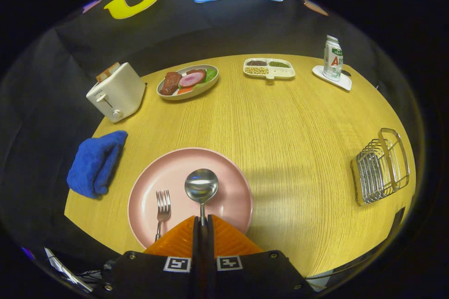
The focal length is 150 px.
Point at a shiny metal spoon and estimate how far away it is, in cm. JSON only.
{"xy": [201, 186], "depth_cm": 15.9}
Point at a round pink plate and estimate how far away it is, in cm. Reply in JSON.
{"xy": [228, 203], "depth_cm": 18.9}
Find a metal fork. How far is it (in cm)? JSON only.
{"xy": [162, 208], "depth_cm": 21.0}
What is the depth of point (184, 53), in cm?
49.3
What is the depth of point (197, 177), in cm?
16.4
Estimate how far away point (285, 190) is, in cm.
18.1
